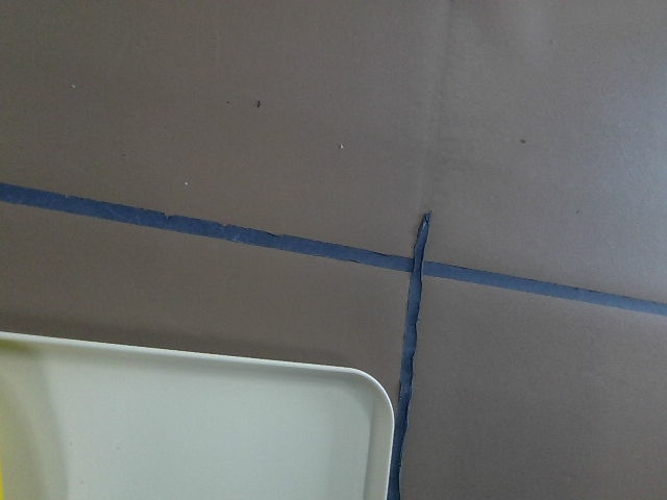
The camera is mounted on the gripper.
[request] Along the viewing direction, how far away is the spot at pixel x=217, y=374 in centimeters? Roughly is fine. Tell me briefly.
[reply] It's roughly 28 centimetres from the lens.
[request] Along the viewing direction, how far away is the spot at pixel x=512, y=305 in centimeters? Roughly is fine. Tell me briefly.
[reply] It's roughly 36 centimetres from the lens.
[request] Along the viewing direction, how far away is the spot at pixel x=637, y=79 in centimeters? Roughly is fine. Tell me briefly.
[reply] It's roughly 42 centimetres from the lens.
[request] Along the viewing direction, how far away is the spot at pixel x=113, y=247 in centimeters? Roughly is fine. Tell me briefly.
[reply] It's roughly 28 centimetres from the lens.
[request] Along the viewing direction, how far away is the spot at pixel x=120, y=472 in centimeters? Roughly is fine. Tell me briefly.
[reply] It's roughly 26 centimetres from the lens.
